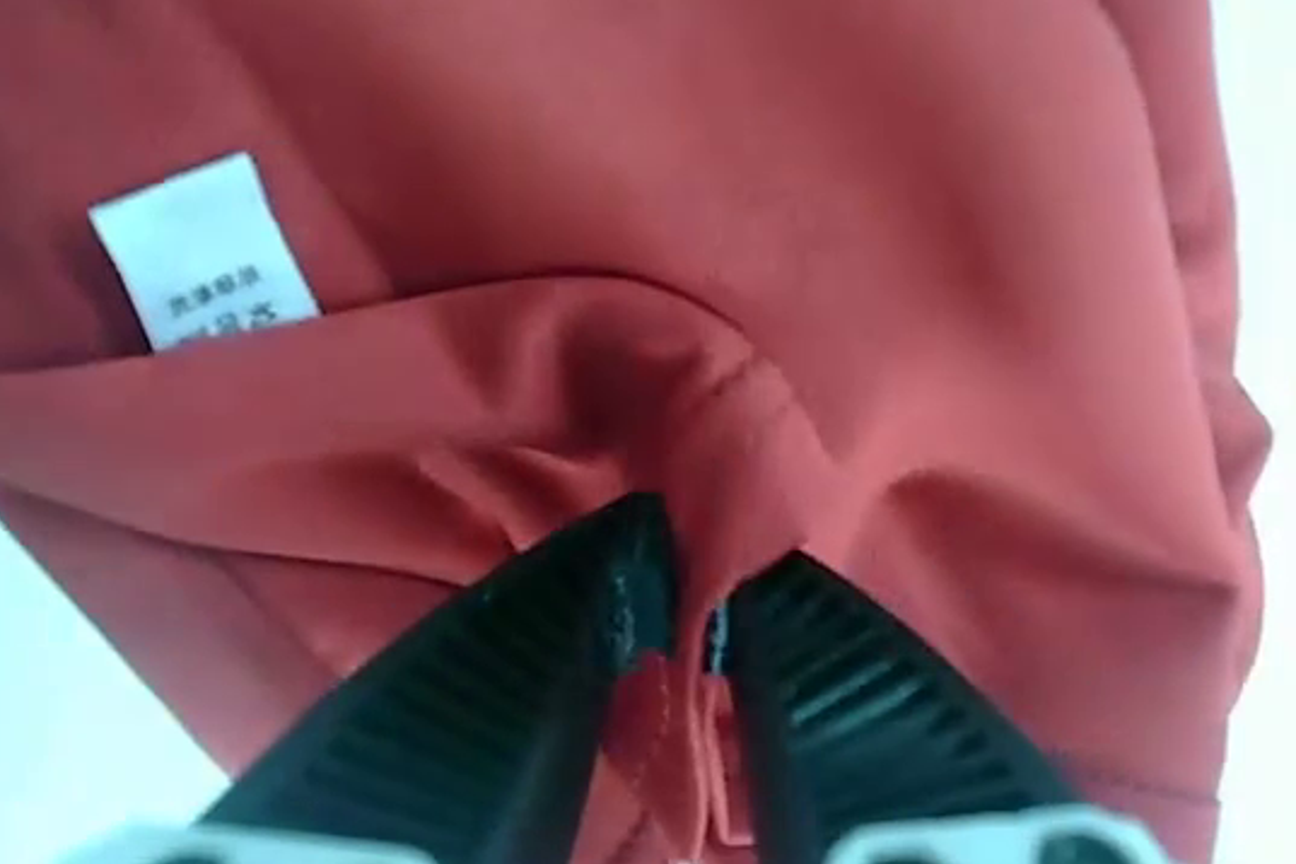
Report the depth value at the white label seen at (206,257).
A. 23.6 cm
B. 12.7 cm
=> B.
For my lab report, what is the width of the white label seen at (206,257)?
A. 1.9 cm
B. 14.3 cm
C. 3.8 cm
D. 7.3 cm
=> A.
